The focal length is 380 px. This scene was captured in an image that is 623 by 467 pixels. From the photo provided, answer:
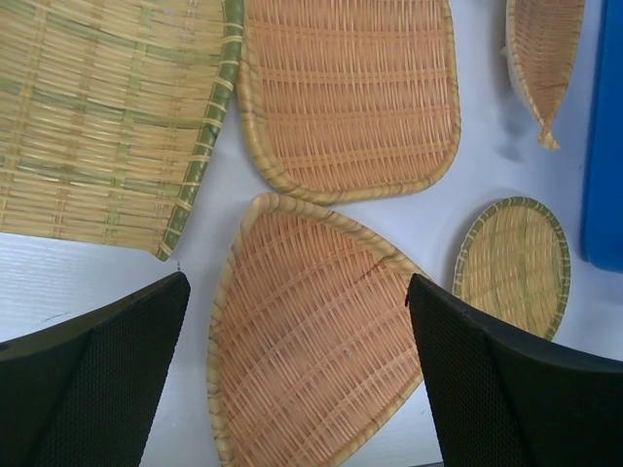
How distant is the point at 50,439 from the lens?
7.2cm

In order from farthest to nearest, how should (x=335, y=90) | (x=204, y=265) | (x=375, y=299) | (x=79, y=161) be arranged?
(x=375, y=299) → (x=335, y=90) → (x=204, y=265) → (x=79, y=161)

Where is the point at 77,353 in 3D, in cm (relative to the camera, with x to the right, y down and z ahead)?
(-4.9, 2.4, 7.8)

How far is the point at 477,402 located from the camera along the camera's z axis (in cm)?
8.5

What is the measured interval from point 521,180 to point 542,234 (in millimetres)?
63

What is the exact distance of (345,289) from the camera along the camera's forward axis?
12.17 inches

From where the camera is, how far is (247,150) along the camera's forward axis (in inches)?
10.33

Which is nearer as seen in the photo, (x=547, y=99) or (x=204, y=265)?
(x=204, y=265)

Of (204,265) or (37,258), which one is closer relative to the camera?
(37,258)

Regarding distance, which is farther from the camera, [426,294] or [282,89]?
[282,89]

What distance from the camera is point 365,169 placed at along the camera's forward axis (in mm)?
305

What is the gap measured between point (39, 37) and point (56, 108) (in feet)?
0.141

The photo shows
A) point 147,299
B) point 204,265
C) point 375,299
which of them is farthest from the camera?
point 375,299

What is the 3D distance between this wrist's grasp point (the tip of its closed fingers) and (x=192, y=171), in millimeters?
121

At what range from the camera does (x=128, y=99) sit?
0.765 feet

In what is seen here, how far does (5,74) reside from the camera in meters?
0.205

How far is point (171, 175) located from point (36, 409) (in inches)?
7.22

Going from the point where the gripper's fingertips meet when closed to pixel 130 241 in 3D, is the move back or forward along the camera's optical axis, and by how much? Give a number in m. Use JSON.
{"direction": "forward", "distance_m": 0.076}

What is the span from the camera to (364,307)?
31.9 centimetres

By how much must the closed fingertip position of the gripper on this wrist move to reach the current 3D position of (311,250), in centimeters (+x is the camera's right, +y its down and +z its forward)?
(0.6, -0.7, 13.2)

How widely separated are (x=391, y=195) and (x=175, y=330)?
0.222 m

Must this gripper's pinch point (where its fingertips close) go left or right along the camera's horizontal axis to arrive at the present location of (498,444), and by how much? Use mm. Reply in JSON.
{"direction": "right", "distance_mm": 44}

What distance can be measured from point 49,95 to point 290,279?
7.37 inches

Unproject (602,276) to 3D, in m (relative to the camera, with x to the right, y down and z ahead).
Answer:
(0.377, 0.051, 0.491)

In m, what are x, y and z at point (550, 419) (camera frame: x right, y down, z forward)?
(0.038, 0.029, 0.060)

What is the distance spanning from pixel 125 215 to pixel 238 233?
69 mm

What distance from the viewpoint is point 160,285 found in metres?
0.125
